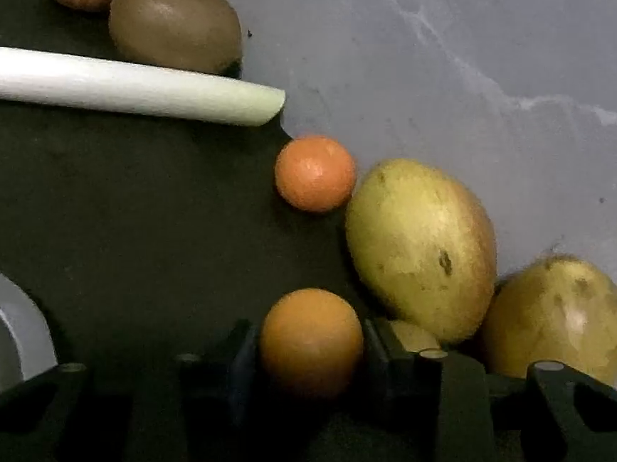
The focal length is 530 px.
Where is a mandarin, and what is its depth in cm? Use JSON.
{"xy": [314, 172], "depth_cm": 20.6}
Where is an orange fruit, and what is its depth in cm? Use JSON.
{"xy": [311, 340], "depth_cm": 14.6}
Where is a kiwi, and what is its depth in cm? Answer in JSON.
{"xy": [174, 20], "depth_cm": 21.4}
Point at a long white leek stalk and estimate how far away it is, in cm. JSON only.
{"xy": [35, 74], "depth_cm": 19.0}
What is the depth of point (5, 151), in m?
0.185
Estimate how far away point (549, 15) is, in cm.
15.6
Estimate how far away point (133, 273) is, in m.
0.176
